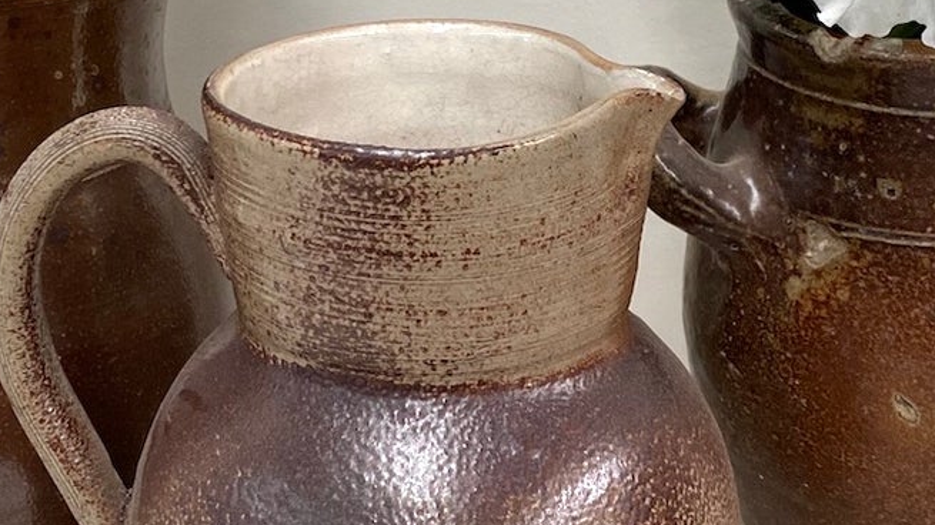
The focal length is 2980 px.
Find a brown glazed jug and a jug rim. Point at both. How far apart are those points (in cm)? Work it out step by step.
Brown glazed jug: at (414, 517), depth ≈ 68.9 cm
Jug rim: at (456, 144), depth ≈ 75.5 cm
Difference in the image plane ≈ 8.4 cm
Depth difference = 75.5 − 68.9 = 6.6 cm
Distance = √(difference in the image plane² + depth difference²) = √(8.4² + 6.6²) = 10.7 cm
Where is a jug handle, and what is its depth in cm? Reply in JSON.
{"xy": [24, 330], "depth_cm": 76.5}
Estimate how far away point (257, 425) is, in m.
0.715
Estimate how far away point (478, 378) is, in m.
0.703
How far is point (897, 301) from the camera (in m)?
0.834
